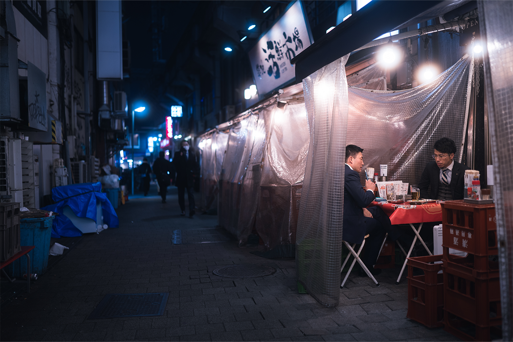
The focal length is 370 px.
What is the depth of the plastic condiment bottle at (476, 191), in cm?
362.5
